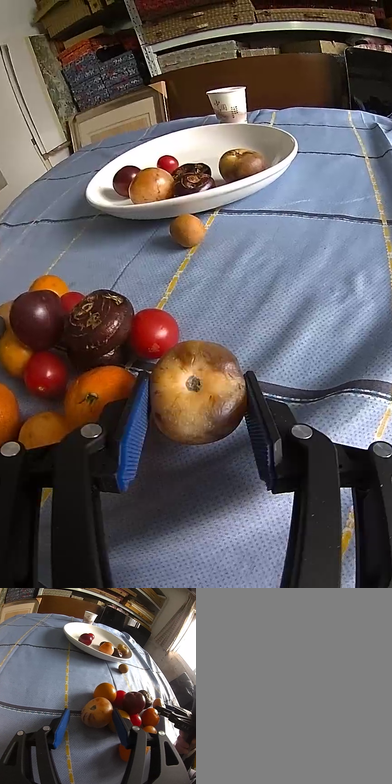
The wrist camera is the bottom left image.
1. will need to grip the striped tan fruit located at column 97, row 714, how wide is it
0.040 m
